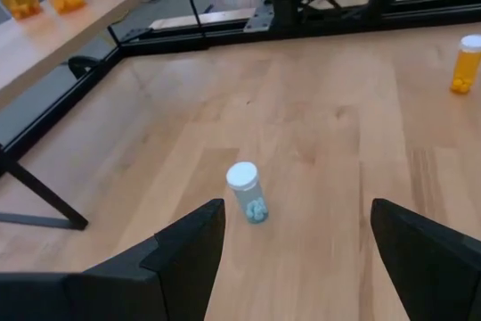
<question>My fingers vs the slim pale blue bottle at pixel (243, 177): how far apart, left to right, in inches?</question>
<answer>left: 1.3 in</answer>
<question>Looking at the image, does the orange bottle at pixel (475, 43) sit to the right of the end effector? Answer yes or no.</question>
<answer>yes</answer>
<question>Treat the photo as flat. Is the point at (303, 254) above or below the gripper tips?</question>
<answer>below</answer>
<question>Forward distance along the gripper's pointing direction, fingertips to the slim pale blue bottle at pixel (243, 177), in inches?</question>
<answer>~4.8 in</answer>
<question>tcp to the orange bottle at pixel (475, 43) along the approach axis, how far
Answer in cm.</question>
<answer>~23.3 cm</answer>
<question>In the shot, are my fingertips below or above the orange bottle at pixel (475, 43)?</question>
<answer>below</answer>
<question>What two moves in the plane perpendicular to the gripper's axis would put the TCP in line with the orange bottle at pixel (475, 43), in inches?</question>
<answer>right: 8.1 in, up: 2.8 in</answer>
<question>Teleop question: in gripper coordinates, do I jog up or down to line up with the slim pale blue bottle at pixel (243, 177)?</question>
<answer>down</answer>
